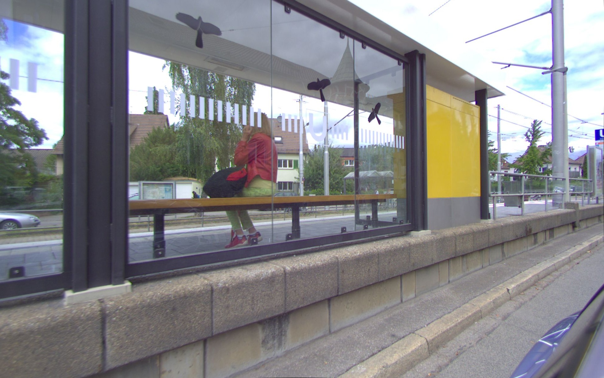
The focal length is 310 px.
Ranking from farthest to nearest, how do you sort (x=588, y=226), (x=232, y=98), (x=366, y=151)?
(x=588, y=226) > (x=366, y=151) > (x=232, y=98)

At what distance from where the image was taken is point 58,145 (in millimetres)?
37495

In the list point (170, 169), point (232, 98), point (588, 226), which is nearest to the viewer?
point (170, 169)

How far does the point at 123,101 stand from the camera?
1.82 m

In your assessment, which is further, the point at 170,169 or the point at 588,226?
the point at 588,226

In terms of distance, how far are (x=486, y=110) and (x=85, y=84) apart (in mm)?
6038

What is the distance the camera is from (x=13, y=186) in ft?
81.4

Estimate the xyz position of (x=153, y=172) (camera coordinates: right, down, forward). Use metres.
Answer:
(-0.96, -0.08, 2.08)

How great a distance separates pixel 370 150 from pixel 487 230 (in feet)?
7.66

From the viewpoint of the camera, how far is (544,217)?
6949mm

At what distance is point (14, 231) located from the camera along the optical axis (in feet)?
35.6

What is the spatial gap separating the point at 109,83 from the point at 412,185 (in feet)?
11.3

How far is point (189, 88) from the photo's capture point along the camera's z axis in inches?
84.2

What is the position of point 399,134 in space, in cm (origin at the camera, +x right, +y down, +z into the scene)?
(148, -70, 453)

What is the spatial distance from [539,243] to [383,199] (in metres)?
5.46

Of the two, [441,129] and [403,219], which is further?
[441,129]

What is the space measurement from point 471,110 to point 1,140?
95.7 ft

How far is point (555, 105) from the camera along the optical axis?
1045 cm

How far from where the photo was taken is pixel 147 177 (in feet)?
6.93

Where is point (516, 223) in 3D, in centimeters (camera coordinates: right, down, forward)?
(409, 68, 584)

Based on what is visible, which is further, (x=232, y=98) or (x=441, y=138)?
(x=441, y=138)

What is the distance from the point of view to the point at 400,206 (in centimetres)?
401

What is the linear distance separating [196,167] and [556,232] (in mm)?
13527
